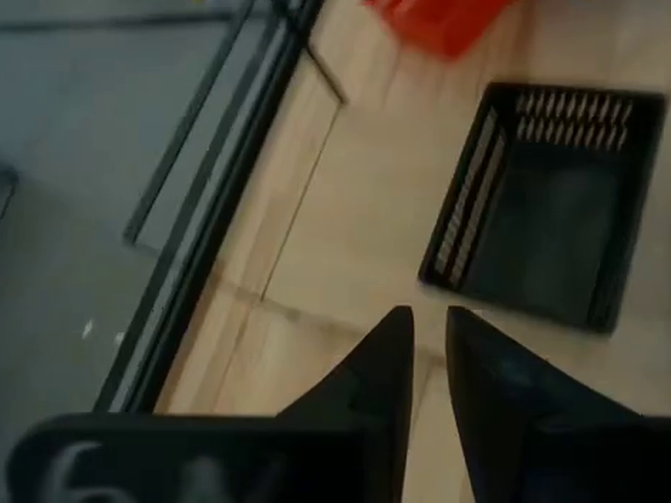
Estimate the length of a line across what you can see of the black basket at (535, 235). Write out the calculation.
Physical size ≈ 15.0 cm
Edge pixels: (515, 307), (567, 88)
Size in the image = sqrt((567 - 515)^2 + (307 - 88)^2) = 225 px
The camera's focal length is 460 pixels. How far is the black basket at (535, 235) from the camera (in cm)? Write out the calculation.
Distance = focal length * physical size / size in the image = 460 * 15.0 / 225 = 30.7 cm
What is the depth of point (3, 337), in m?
1.736
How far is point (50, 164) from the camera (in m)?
2.090
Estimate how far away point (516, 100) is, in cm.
32.3
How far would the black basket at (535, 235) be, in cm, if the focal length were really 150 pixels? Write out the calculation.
Distance = focal length * physical size / size in the image = 150 * 15.0 / 225 = 10.0 cm
